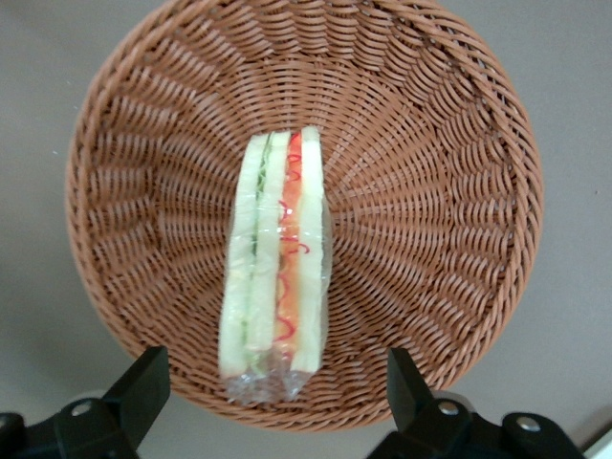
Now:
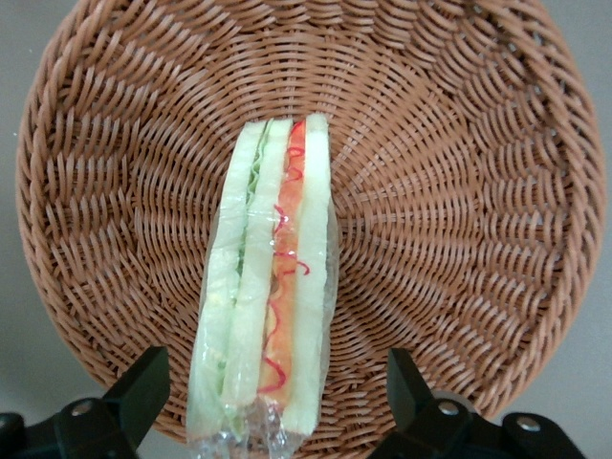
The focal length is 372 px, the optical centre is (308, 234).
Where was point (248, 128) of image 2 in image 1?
[254, 140]
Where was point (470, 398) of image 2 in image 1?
[447, 357]
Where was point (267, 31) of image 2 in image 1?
[266, 60]
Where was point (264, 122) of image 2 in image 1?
[267, 135]
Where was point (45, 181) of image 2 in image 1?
[89, 189]
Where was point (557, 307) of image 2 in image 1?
[512, 276]
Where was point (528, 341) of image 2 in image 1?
[491, 306]
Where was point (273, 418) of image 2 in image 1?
[285, 358]
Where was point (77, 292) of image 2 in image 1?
[115, 282]
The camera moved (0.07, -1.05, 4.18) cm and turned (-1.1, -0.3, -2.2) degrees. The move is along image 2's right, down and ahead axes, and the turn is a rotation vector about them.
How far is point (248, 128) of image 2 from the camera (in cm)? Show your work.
Match in image 1: (254, 140)
Lens distortion: small
Corrected for the turn = (254, 140) rotated by (1.1, 0.3, 2.2) degrees = (260, 130)
Shift in x = 260 - 248 = 12 px
Pixels from centre = 260 - 308 = -48 px
Depth = (focal length * move right - pixels from centre * move ahead) / shift = (372 * 0.07 - (-48) * 4.18) / 12 = (26.04 - (-200.64)) / 12 = 226.68 / 12 = 18.9 cm
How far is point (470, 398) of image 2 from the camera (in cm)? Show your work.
Match in image 1: (447, 357)
Lens distortion: small
Corrected for the turn = (447, 357) rotated by (1.1, 0.3, 2.2) degrees = (444, 355)
Shift in y = 355 - 398 = -43 px
Pixels from centre = 355 - 234 = 121 px
Depth = (focal length * move down - pixels from centre * move ahead) / shift = (372 * (-1.05) - 121 * 4.18) / (-43) = (-390.6 - 505.78) / (-43) = -896.38 / (-43) = 20.8 cm
